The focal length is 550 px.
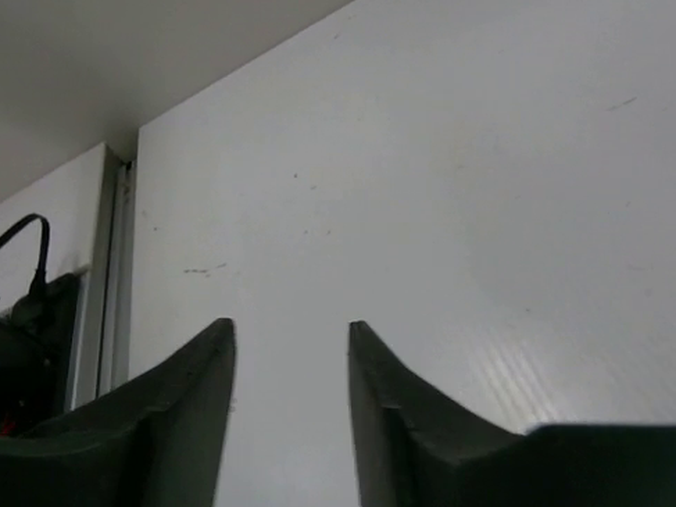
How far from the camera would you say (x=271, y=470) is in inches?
11.64

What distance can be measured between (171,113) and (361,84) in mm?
237

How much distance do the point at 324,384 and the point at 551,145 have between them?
0.673 feet

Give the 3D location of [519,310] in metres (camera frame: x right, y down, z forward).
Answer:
(0.096, 0.030, 0.291)

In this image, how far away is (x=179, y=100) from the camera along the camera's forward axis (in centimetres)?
59.8

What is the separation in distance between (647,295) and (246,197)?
0.975 feet

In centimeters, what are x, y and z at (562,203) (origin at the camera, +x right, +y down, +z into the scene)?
(12.9, -2.9, 32.1)

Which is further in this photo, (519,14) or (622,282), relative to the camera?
(519,14)

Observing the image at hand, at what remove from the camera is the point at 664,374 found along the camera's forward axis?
24.6 cm

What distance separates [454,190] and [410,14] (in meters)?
0.233

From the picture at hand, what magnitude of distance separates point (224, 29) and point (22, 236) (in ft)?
1.006

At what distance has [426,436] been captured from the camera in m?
0.073

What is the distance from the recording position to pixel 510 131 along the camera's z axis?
0.370m

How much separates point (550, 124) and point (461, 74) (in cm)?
9.6

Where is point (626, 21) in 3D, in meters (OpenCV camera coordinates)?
(0.199, -0.160, 0.386)

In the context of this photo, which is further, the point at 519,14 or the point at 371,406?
the point at 519,14

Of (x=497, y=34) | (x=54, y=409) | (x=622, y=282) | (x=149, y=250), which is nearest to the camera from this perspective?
(x=622, y=282)

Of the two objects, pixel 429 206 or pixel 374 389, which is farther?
pixel 429 206

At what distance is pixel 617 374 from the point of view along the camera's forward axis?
25.3 centimetres

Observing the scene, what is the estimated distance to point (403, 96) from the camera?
0.440m

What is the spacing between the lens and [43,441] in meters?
0.064

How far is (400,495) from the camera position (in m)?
0.061

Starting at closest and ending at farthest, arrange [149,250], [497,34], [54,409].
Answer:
1. [54,409]
2. [497,34]
3. [149,250]
